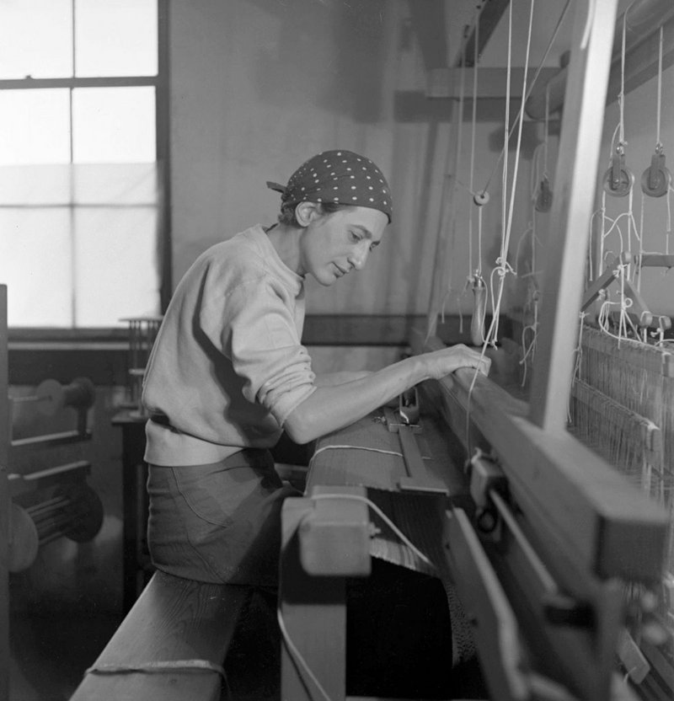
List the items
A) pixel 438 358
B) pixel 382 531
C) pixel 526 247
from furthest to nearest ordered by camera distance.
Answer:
pixel 526 247
pixel 438 358
pixel 382 531

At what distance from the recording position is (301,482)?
2822 millimetres

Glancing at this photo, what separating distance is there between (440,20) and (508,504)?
8.91 ft

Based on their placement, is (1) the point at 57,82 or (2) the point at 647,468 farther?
(1) the point at 57,82

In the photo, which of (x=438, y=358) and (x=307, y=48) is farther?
(x=307, y=48)

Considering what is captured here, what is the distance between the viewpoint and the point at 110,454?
146 inches

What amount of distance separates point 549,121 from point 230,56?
1.36 meters

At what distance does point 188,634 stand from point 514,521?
803mm

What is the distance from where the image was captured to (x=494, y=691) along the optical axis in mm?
715

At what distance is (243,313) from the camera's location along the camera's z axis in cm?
146

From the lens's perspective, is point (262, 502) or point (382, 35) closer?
point (262, 502)

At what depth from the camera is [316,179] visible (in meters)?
1.64

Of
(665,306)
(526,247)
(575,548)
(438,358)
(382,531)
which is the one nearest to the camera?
(575,548)

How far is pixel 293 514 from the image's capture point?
42.0 inches

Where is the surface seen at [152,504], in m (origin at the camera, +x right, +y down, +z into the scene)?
(-0.41, 0.35, 1.74)

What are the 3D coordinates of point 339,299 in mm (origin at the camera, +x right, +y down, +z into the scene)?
(9, -220, 3334)

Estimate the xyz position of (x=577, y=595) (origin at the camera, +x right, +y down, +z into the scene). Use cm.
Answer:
(21, 22, 69)

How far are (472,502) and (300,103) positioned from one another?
7.94ft

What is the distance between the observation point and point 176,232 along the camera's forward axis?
3354 millimetres

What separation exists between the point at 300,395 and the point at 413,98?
2168mm

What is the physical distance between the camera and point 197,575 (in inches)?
65.1

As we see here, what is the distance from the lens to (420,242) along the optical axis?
3299 mm

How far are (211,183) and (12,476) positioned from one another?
1.46 metres
